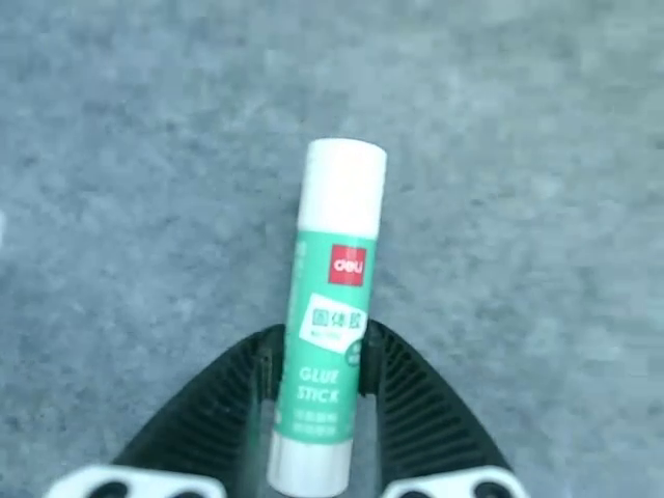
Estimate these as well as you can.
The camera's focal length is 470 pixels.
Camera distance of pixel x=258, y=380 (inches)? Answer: It's 4.1 in away.
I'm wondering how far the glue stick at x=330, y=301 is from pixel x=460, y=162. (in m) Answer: Somewhere around 0.057 m.
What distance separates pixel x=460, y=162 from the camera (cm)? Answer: About 13.6 cm.
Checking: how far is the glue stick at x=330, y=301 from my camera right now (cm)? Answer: Maybe 11.5 cm.
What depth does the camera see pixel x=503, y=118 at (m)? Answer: 0.134 m, roughly.
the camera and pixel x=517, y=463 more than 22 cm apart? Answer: No.
